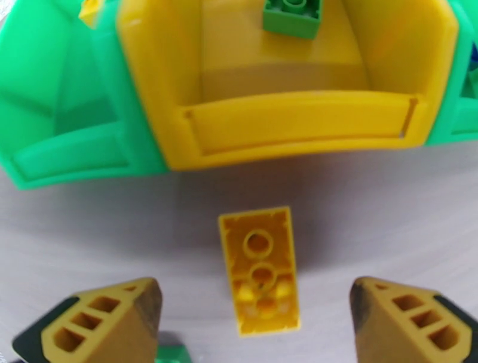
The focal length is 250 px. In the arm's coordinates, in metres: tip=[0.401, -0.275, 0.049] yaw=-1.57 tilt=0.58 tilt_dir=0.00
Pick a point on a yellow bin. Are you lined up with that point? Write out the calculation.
Yellow bin: at (299, 128)
Where the gripper would land: (254, 280)
Error right in the picture ~ 0.016 m
Error up in the picture ~ 0.065 m
Picture right, in the arm's axes = (cos(yaw), sin(yaw)) = (cos(-1.57), sin(-1.57)) = (0.001, -1.000)
Picture up, in the arm's axes = (-sin(yaw), cos(yaw)) = (1.000, 0.001)
Move = error right * picture right + error up * picture up = 0.016 * (0.001, -1.000) + 0.065 * (1.000, 0.001) = (0.065, -0.016) m
Goal = tip + move = (0.401, -0.275) + (0.065, -0.016) = (0.466, -0.291) m
Length of the move = sqrt(0.065**2 + (-0.016)**2) = 0.067 m
Lined up (within 0.02 m)? 0.067 >= 0.02, so no
